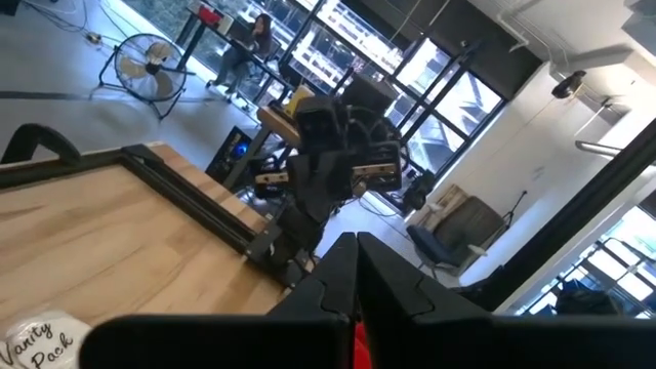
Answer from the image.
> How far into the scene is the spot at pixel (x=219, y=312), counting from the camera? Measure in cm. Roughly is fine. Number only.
51
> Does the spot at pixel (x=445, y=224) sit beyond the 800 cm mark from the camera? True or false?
False.
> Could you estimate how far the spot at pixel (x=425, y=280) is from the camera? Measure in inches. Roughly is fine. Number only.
3
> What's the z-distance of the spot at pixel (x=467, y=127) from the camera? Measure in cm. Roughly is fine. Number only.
435
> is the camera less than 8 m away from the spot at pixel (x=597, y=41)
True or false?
True.
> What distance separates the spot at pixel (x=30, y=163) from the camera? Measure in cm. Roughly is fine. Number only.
49
